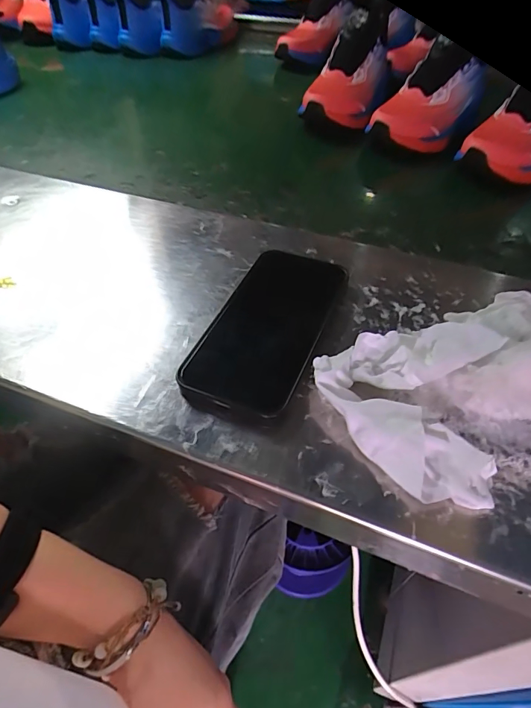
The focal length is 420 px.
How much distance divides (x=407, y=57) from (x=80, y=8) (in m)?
0.630

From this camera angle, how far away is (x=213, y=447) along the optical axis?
0.790ft

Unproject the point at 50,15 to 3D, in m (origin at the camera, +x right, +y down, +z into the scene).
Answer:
(-0.418, -0.659, 0.817)

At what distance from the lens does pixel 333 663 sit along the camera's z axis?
0.766m

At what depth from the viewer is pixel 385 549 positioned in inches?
8.87

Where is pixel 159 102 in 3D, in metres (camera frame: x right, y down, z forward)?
(-0.208, -0.493, 0.823)

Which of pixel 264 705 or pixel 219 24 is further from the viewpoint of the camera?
pixel 219 24

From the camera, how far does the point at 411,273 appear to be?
337 millimetres

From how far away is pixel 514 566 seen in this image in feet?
0.653

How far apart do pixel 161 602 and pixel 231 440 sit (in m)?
0.117

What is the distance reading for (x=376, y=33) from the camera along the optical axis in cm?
59.1

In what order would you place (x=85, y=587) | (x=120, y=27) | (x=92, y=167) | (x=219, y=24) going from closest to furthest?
1. (x=85, y=587)
2. (x=92, y=167)
3. (x=120, y=27)
4. (x=219, y=24)

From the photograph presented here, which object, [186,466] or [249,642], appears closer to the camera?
[186,466]

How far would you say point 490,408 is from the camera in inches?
8.68

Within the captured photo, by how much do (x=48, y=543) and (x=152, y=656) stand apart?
9.0cm

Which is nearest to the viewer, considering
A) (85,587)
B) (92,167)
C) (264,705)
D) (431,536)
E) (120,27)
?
(431,536)

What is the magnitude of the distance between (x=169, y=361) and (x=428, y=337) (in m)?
0.165

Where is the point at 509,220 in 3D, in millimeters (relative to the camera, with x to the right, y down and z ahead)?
(260, -143, 448)

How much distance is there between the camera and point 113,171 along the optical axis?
52.0 centimetres

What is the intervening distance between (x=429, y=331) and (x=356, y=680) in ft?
2.549

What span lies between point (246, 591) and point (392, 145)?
0.559 m

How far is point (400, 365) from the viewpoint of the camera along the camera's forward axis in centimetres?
26.0

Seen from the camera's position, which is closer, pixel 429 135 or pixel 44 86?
pixel 429 135
